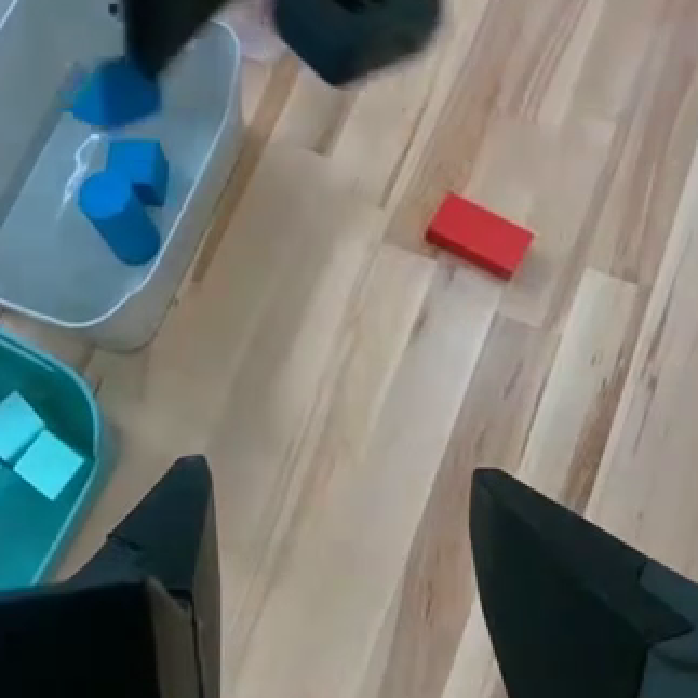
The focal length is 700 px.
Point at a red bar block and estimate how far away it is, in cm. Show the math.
Location: (470, 232)
Opposite edges: (435, 214), (522, 258)
Size in the image = sqrt((522 - 435)^2 + (258 - 214)^2) = 97 px
True size: about 5.9 cm
Depth = focal length * true size / size in the image = 700 * 5.9 / 97 = 42.6 cm
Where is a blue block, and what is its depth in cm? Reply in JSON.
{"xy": [109, 202], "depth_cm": 38.4}
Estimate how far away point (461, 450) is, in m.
0.41
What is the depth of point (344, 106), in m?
0.46
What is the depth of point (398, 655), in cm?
38.5
